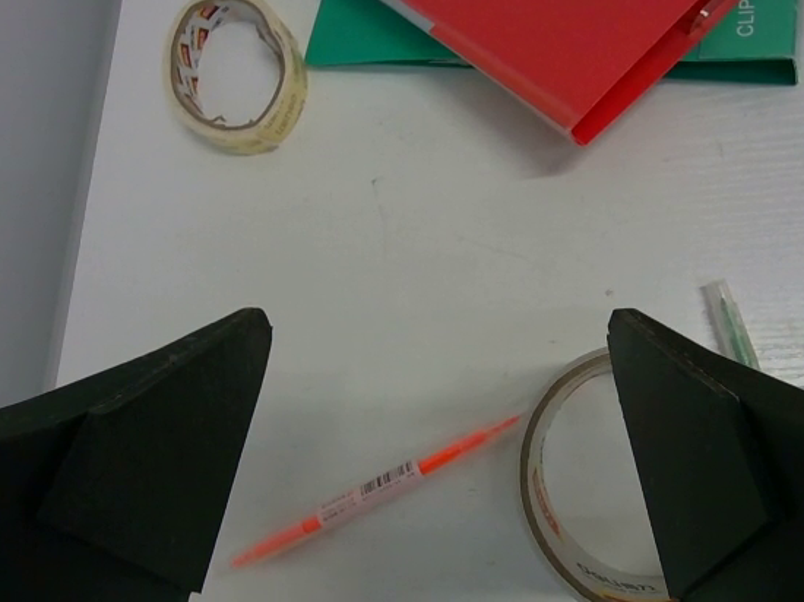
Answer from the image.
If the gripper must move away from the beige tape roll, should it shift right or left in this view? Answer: right
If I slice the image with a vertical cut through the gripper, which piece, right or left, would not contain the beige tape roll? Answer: right
